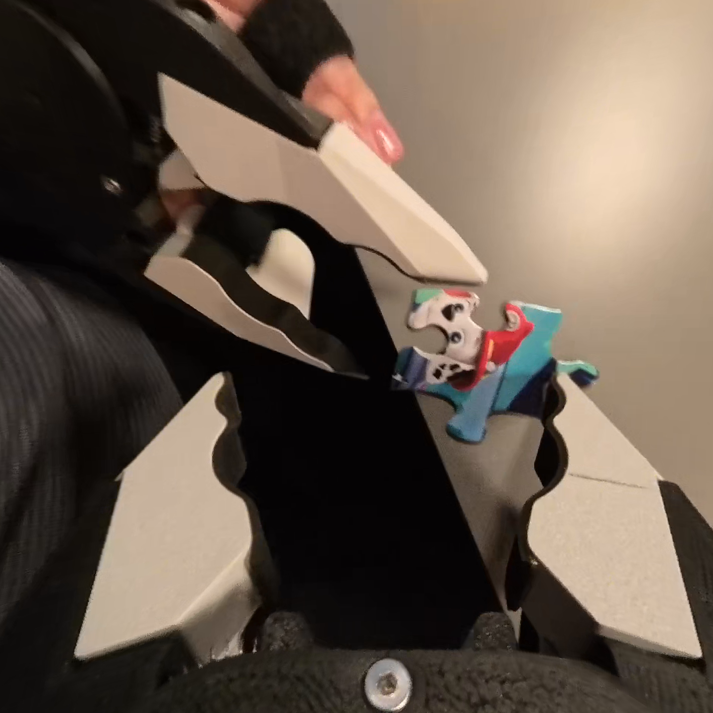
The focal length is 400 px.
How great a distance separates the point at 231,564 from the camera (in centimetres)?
6.7

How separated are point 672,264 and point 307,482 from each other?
177 mm

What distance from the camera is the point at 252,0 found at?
0.439 feet

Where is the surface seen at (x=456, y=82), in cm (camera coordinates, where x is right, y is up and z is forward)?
(4.9, 12.6, 20.5)

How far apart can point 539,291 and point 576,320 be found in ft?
0.060

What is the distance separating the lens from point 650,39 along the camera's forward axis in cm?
18.6

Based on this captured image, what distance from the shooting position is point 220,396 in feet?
0.390

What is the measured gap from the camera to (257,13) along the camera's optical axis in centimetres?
12.0

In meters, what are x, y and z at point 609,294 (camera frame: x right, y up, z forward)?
(0.097, 0.022, 0.149)

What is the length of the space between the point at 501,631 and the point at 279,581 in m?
0.160

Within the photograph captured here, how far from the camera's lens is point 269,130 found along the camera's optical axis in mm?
112

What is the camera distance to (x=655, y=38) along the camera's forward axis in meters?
0.186

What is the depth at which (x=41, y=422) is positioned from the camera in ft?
0.543

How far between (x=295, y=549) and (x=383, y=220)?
0.486 ft

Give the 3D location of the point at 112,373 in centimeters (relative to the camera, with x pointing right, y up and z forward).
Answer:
(-11.5, -1.1, 20.6)

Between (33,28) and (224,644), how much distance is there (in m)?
0.140

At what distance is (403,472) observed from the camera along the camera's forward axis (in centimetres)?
14.8

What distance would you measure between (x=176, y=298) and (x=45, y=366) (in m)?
0.061

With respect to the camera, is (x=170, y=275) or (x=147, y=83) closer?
(x=147, y=83)
